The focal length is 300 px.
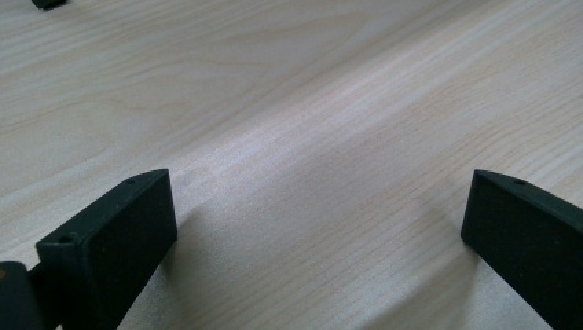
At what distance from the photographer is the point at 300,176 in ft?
0.476

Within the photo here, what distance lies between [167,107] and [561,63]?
0.764 ft

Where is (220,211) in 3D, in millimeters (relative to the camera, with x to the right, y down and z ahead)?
(-33, 21, 138)

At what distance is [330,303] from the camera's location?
0.121 meters

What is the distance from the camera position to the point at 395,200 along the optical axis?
140 mm

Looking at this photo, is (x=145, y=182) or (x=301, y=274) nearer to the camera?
(x=145, y=182)

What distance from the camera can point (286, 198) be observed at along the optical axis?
140 mm

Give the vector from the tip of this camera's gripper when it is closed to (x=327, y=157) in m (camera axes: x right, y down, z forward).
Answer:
(0.008, -0.011, 0.036)

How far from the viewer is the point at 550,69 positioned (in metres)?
0.176

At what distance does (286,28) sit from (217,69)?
5.5cm

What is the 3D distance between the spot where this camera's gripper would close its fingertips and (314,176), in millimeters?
32

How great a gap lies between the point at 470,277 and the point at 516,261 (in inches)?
2.04

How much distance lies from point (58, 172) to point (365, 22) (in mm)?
198

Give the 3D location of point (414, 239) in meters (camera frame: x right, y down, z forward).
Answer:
(0.054, 0.033, 0.132)

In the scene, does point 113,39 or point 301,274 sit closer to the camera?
point 301,274

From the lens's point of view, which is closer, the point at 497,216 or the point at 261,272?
the point at 497,216

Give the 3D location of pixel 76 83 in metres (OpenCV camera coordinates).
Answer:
(-0.126, -0.048, 0.173)

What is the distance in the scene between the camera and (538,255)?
0.073 metres

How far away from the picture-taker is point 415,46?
0.186 m

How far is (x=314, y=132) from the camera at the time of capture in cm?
15.6

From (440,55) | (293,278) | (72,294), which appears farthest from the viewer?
(440,55)

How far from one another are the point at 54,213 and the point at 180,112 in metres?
0.076

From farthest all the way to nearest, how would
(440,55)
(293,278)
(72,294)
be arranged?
(440,55) → (293,278) → (72,294)

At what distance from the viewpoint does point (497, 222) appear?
86 millimetres

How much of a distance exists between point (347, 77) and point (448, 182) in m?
0.079

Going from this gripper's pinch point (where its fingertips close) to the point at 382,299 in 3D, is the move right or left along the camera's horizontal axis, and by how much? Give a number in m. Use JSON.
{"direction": "right", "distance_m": 0.028}

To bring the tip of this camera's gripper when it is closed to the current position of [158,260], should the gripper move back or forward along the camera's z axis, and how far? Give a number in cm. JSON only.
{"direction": "back", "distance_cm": 2.4}
